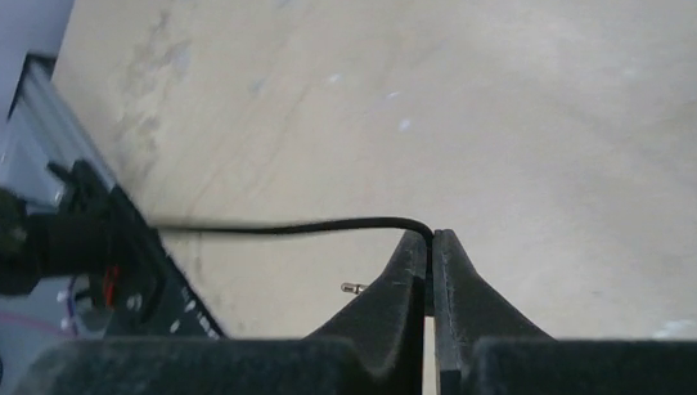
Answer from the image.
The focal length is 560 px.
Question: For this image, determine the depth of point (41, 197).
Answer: The camera is 27.7 in from point (41, 197).

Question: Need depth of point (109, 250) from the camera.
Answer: Roughly 22.2 in.

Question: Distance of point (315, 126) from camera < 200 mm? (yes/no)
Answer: No.

